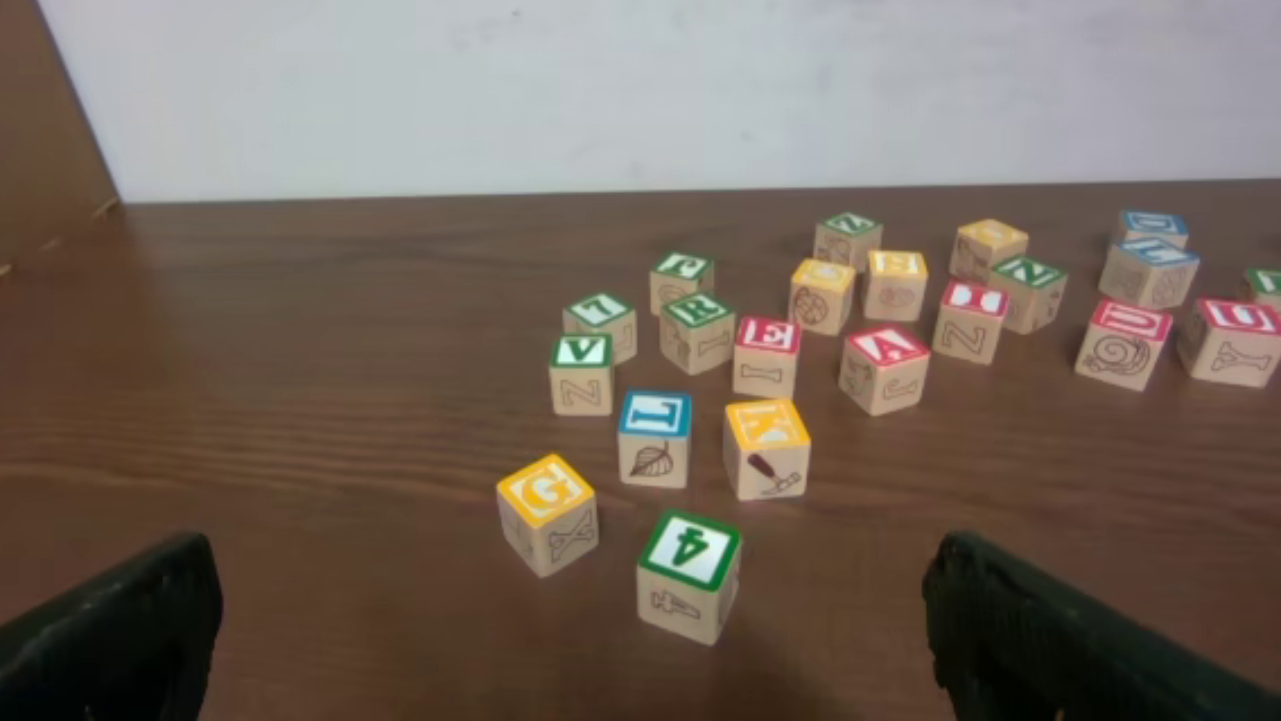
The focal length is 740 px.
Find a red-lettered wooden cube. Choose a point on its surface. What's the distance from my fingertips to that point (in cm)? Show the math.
Where the fingertips would meet: at (558, 574), depth ~ 9.5 cm
Red-lettered wooden cube: at (1126, 337), depth ~ 34.7 cm
Forward = object depth - fingertip depth = 34.7 - 9.5 = 25.2 cm
Right of the fingertips ~ 26.9 cm
Down from the fingertips ~ -2.3 cm
Straight-line distance = sqrt(forward**2 + right**2 + down**2) = sqrt(25.2**2 + 26.9**2 + (-2.3)**2) = 36.9 cm
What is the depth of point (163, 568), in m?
0.084
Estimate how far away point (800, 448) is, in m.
0.302
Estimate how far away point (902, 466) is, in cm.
32.6
